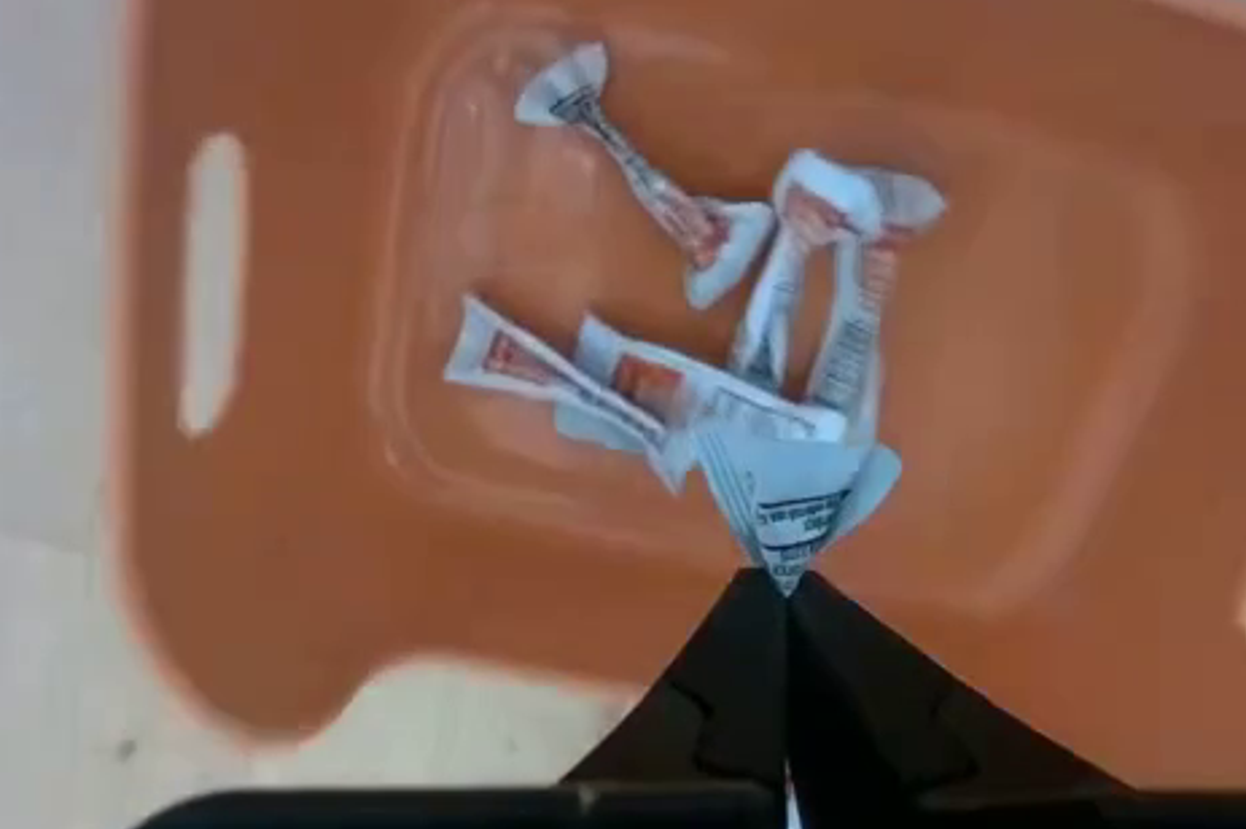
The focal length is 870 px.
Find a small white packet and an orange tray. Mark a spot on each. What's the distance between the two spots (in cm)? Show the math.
Small white packet: at (719, 232), depth ~ 18.1 cm
Orange tray: at (1228, 262), depth ~ 18.6 cm
Offset across the image ~ 11.0 cm
Depth offset = 18.6 - 18.1 = 0.5 cm
Distance = sqrt(offset across the image**2 + depth offset**2) = sqrt(11.0**2 + 0.5**2) = 11.0 cm
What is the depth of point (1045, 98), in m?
0.175
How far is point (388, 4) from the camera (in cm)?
16.5
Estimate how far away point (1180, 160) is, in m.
0.180
